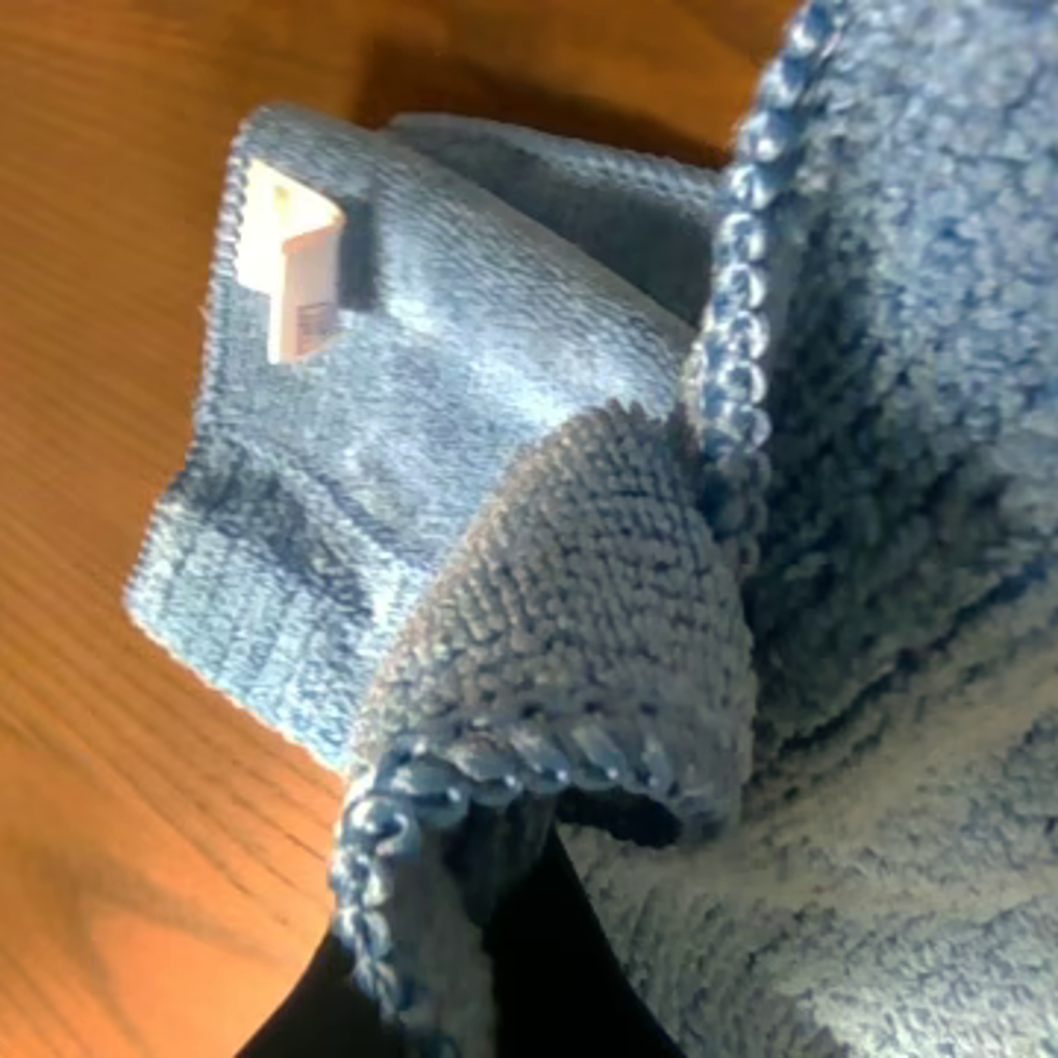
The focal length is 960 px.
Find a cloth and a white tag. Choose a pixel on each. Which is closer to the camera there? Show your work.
Cloth: pixel (1027, 456), depth ≈ 10.7 cm
White tag: pixel (286, 218), depth ≈ 15.3 cm
Comparison: 10.7 < 15.3
Answer: cloth
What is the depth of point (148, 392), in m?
0.209
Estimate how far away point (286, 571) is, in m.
0.177
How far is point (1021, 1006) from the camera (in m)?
0.124
